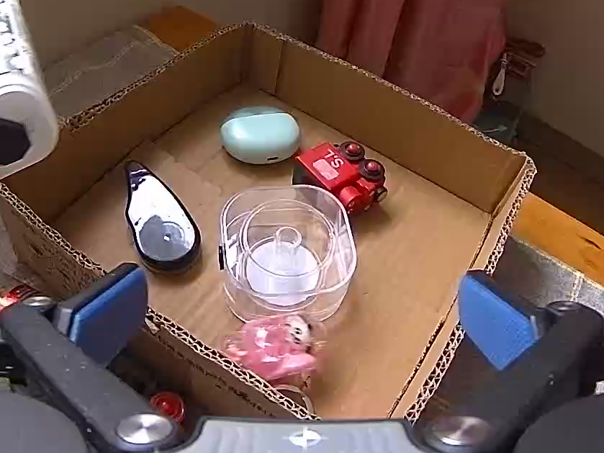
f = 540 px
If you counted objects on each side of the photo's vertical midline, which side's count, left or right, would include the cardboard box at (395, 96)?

right

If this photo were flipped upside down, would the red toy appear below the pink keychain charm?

yes

